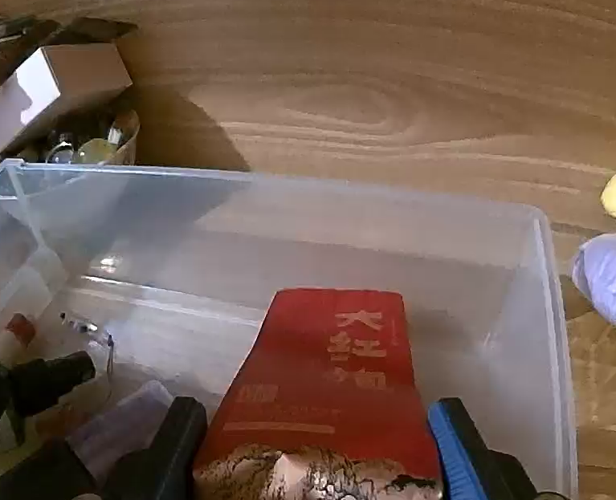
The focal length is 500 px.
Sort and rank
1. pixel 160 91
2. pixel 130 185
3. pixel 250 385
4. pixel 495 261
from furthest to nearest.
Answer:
pixel 160 91 → pixel 130 185 → pixel 495 261 → pixel 250 385

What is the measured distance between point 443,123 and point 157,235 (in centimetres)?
16.4

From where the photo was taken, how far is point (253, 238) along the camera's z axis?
21.1 cm

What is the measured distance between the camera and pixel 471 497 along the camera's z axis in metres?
0.080

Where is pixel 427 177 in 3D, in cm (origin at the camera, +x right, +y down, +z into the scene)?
(7.1, -4.3, 28.6)

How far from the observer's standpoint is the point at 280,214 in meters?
0.198

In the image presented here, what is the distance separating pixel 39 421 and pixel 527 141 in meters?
0.278

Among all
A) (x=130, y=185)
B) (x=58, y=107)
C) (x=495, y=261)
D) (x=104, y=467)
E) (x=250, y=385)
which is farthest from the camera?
(x=58, y=107)

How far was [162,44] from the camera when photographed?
0.920 feet

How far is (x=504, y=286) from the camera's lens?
0.631 ft

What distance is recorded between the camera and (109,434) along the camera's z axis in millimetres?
166

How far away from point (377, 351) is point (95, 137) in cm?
21.5

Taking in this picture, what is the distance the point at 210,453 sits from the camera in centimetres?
10.0

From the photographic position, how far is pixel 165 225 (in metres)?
0.219

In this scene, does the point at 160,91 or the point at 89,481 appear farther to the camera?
the point at 160,91

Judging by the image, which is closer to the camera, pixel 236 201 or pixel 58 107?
pixel 236 201

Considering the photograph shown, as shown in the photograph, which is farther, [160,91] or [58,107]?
[160,91]

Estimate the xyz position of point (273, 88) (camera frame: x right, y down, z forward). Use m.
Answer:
(-0.020, -0.095, 0.281)

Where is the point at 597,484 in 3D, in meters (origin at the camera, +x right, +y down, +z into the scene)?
(0.116, 0.091, 0.157)

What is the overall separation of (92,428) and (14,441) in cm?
3.5

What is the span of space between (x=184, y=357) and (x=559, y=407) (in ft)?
0.540

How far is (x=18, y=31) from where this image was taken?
0.924 ft

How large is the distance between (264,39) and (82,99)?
4.33 inches
